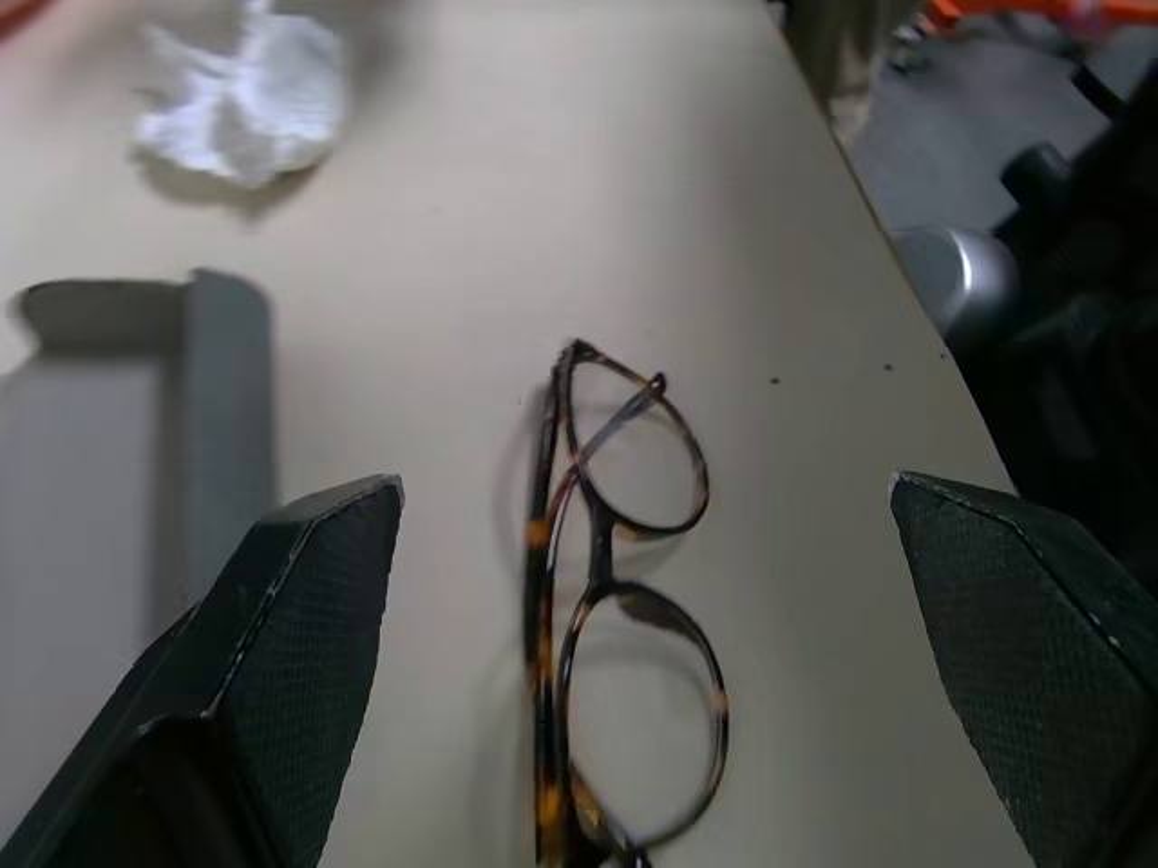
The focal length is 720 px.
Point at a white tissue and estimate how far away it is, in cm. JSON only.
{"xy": [243, 118], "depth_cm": 21.8}
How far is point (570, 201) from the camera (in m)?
0.242
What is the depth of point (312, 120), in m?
0.228
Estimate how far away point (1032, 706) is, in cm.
7.1
